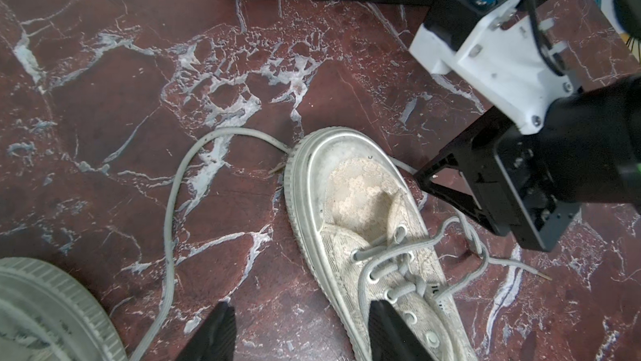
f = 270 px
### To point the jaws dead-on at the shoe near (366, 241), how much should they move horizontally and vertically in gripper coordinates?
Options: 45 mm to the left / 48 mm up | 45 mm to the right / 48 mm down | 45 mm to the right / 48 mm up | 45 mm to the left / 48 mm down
45 mm to the right / 48 mm down

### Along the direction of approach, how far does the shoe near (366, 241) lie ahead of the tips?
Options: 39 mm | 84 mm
84 mm

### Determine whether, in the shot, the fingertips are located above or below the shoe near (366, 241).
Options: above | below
below

